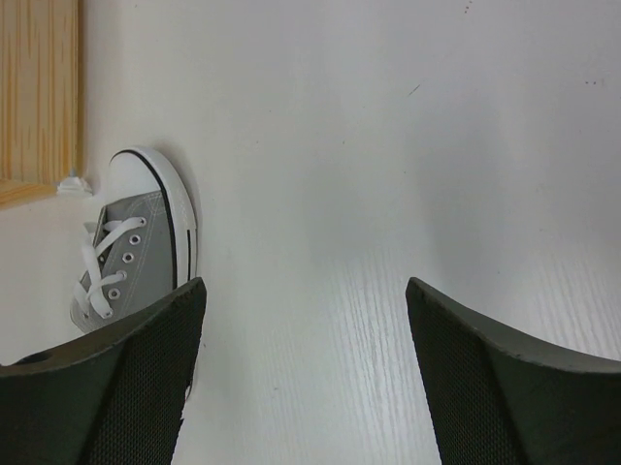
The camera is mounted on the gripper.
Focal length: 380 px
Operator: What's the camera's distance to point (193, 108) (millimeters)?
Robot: about 375 millimeters
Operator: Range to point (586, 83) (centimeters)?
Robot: about 22.4 centimeters
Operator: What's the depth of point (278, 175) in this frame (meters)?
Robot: about 0.323 meters
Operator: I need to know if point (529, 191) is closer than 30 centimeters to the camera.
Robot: yes
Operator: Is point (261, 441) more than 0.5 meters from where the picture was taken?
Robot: no
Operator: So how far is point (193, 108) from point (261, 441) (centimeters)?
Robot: about 31.4 centimeters
